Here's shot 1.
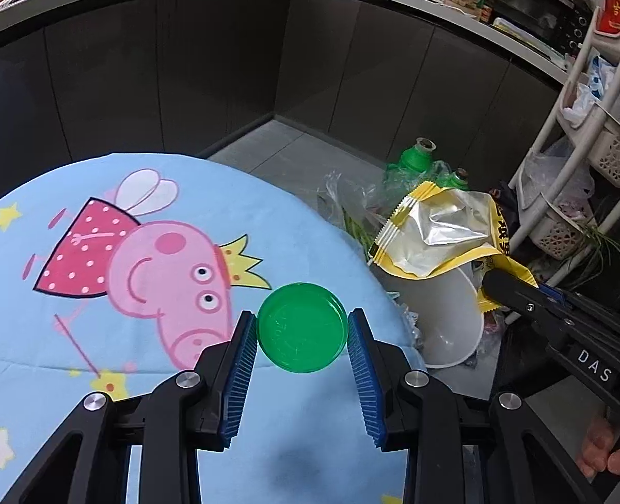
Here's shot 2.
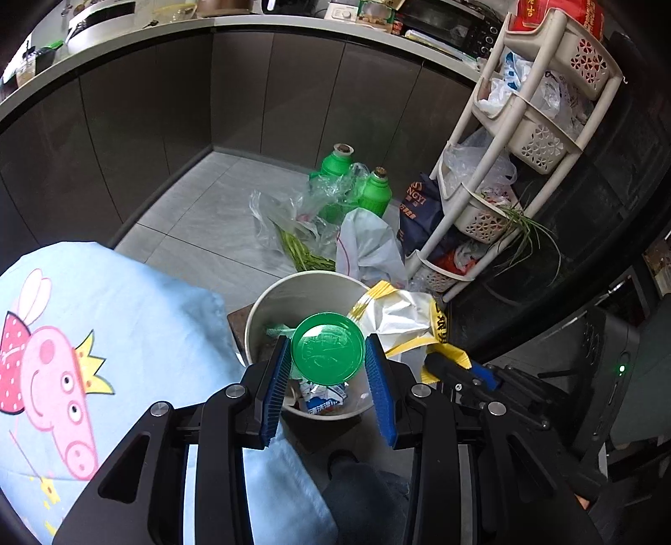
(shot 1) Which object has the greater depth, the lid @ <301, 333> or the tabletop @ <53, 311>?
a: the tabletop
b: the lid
a
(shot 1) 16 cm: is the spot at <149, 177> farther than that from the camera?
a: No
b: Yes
b
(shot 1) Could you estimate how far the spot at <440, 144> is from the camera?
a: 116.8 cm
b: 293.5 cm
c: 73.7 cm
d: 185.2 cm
a
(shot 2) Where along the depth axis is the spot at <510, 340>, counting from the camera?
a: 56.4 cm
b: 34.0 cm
a
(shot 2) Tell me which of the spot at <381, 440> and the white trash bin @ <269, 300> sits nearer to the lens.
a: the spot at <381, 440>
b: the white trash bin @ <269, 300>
b
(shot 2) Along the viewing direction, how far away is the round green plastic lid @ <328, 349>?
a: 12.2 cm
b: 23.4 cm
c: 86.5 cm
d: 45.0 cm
a
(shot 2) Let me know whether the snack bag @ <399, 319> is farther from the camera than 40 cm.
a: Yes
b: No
b
